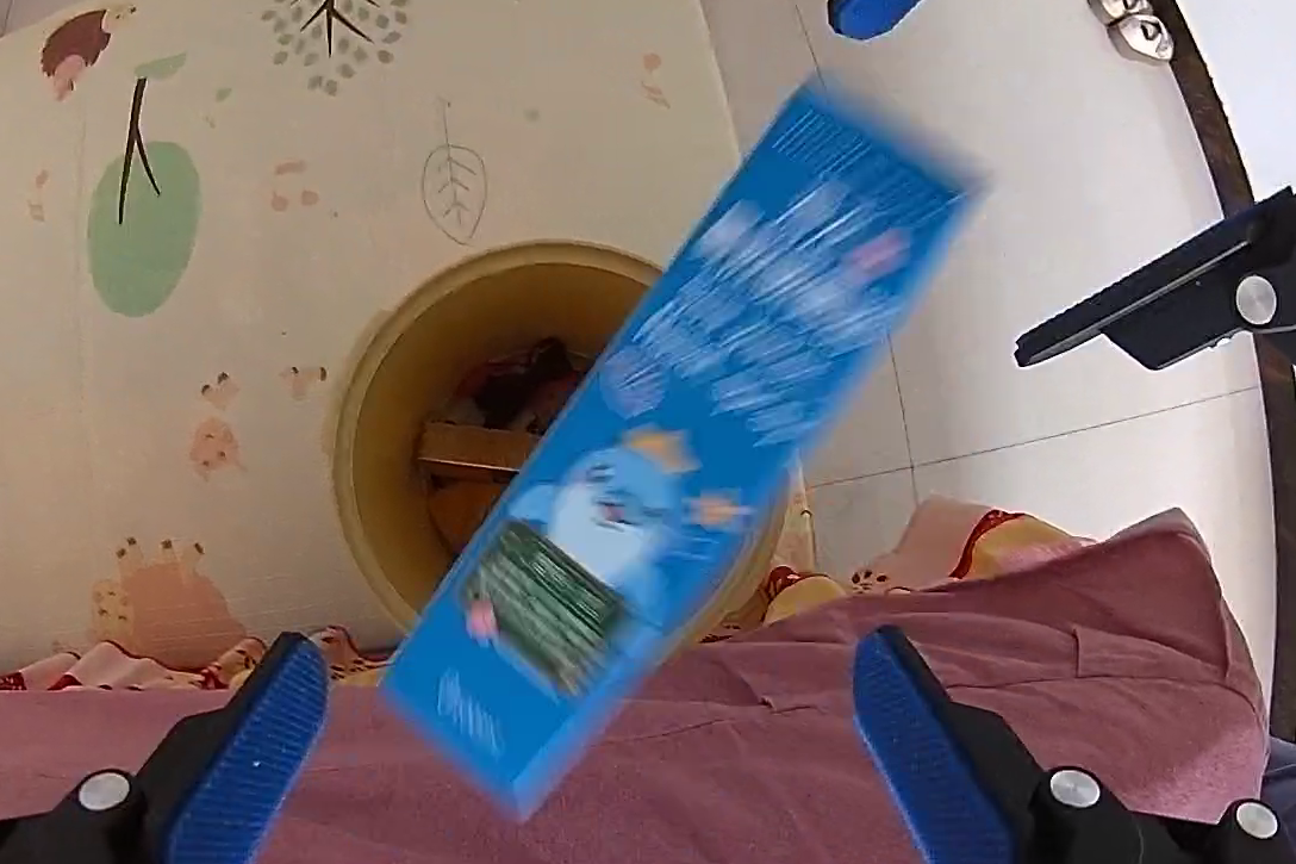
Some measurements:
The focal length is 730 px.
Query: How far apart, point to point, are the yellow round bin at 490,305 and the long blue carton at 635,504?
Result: 37.9 cm
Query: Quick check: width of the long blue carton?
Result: 4.8 cm
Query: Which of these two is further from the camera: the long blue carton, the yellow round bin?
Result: the yellow round bin
